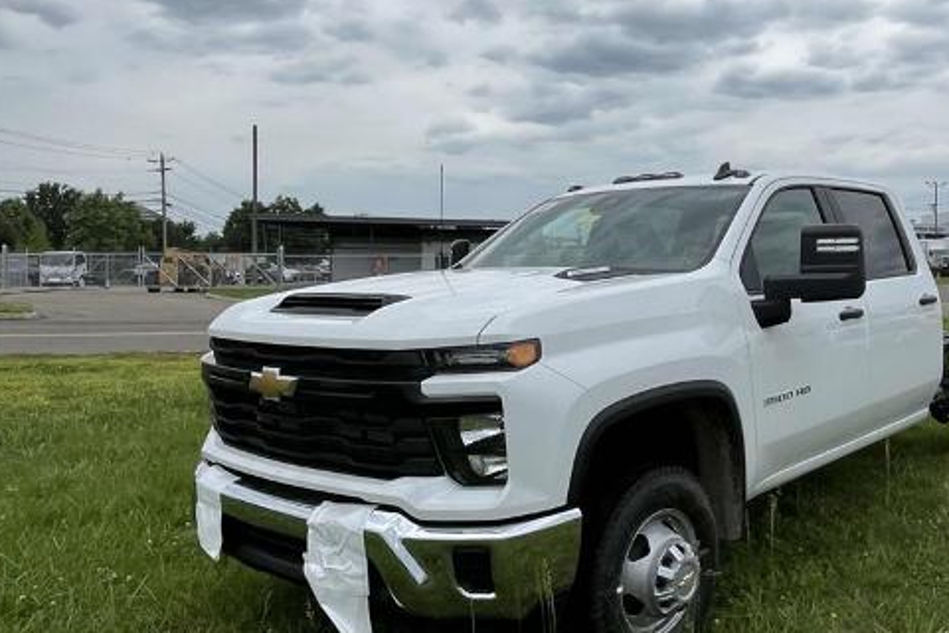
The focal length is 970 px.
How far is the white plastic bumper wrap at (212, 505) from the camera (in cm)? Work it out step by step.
Opposite edges: (217, 467), (204, 553)
Real size: about 31.9 cm
Apparent size = sqrt((217 - 204)^2 + (553 - 467)^2) = 87 px
Depth = focal length * real size / apparent size = 970 * 31.9 / 87 = 355.7 cm
